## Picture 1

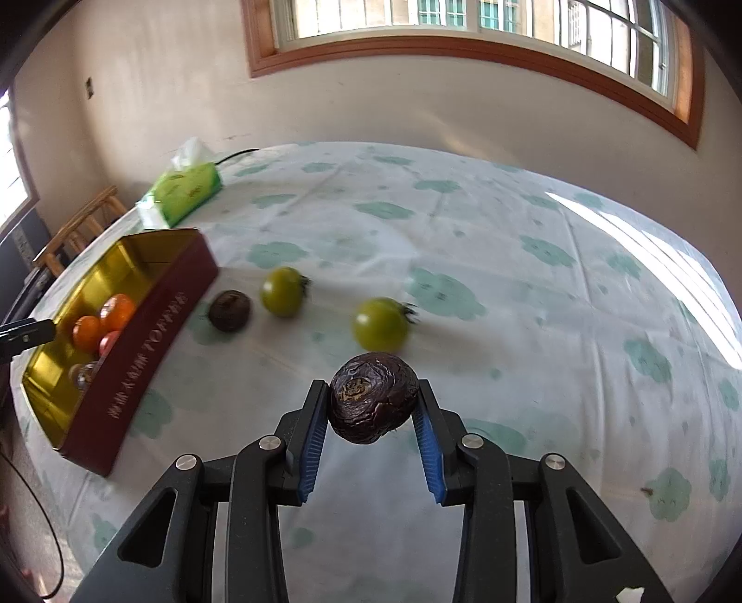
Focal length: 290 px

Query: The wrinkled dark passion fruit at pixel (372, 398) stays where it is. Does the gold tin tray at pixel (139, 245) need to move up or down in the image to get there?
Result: Down
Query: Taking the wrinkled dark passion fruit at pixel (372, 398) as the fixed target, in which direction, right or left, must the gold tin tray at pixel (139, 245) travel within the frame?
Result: Right
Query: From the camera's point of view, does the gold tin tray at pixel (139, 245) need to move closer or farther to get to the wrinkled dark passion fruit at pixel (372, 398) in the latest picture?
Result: Closer
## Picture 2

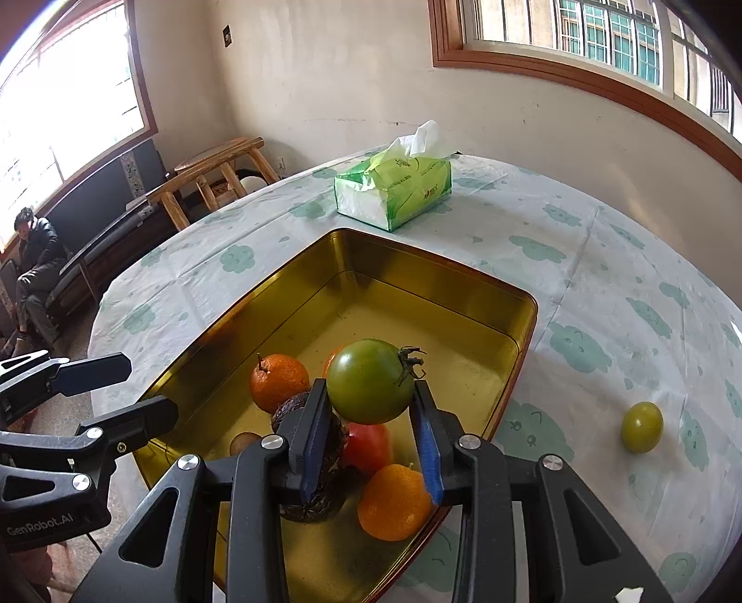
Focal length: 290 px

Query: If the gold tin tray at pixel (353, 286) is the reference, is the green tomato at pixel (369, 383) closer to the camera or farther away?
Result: Closer
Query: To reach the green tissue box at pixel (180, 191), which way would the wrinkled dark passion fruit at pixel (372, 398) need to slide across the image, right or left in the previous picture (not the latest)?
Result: Left
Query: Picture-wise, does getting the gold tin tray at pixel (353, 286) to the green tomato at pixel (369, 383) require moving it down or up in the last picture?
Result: Down
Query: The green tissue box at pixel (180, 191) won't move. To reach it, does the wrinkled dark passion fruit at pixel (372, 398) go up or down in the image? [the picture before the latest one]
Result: Up
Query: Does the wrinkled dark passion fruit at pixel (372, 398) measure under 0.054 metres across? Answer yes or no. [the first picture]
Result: Yes
